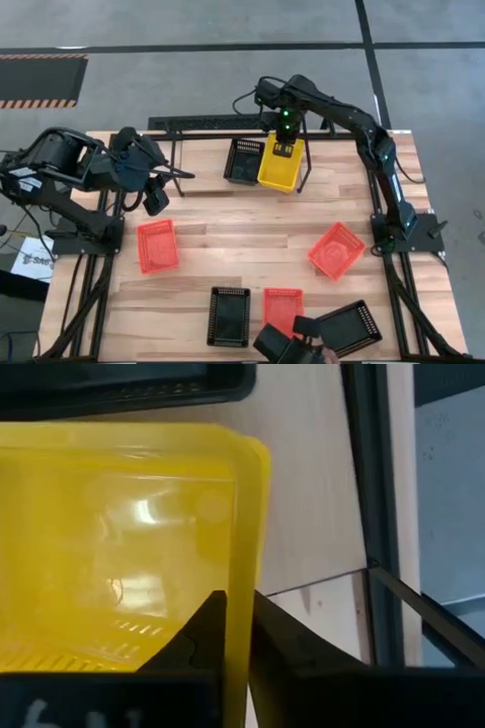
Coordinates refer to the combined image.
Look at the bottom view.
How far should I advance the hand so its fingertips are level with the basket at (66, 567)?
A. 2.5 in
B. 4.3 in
A
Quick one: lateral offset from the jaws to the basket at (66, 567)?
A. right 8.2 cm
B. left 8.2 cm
B
